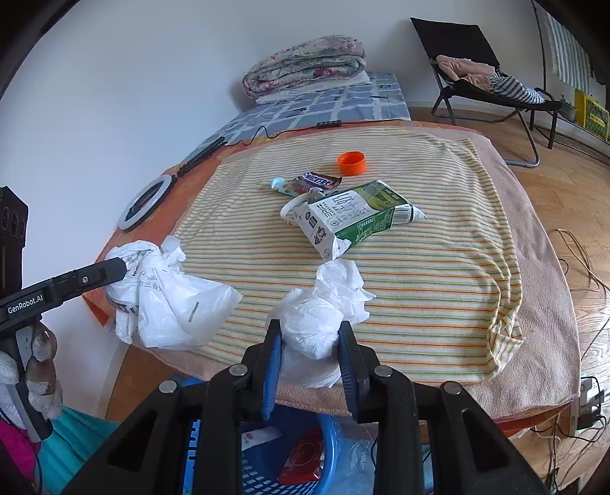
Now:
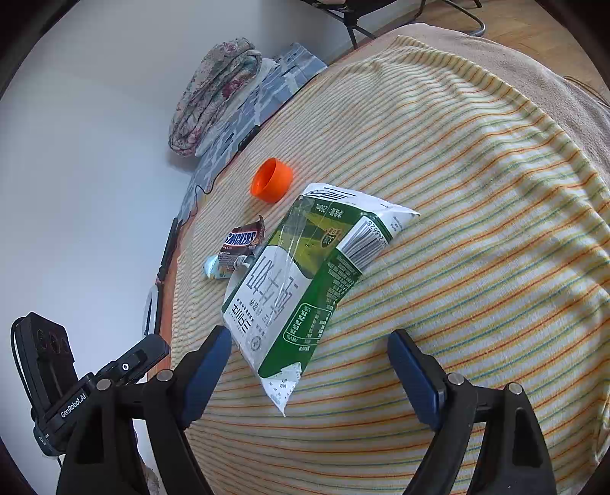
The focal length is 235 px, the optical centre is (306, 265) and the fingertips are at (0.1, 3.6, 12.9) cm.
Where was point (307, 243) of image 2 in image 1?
[376, 200]
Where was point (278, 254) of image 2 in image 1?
[357, 196]
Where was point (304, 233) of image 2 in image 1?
[376, 196]
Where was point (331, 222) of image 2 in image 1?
[391, 198]
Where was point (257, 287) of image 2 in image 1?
[339, 203]
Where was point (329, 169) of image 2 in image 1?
[391, 179]
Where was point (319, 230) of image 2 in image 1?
[384, 198]
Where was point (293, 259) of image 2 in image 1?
[367, 202]
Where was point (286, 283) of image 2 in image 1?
[360, 208]
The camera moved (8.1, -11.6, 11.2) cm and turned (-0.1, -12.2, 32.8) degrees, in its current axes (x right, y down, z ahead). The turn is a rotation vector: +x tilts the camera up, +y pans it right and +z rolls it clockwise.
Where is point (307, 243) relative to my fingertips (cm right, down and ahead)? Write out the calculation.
In image 1: (376, 200)
Lens distortion: too large to triangulate
Estimated depth ≈ 13.8 cm
Right of the camera = (x − centre x) × depth / focal length = (307 − 306) × 13.8 / 235 = 0.1 cm
Down from the camera = (y − centre y) × depth / focal length = (243 − 265) × 13.8 / 235 = -1.3 cm
Offset = (right, down, depth) − fingertips = (0.1, -1.3, 13.8) − (0.1, 3.6, 12.9) = (0.0, -4.9, 0.9) cm
Between the fingers? no
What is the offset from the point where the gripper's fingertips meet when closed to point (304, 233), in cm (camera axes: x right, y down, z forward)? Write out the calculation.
In image 1: (376, 196)
Lens distortion: too large to triangulate
Estimated depth ≈ 14.4 cm
Right of the camera = (x − centre x) × depth / focal length = (304 − 306) × 14.4 / 235 = -0.1 cm
Down from the camera = (y − centre y) × depth / focal length = (233 − 265) × 14.4 / 235 = -2.0 cm
Offset = (right, down, depth) − fingertips = (-0.1, -2.0, 14.4) − (0.1, 3.6, 12.9) = (-0.2, -5.6, 1.5) cm
Between the fingers? no
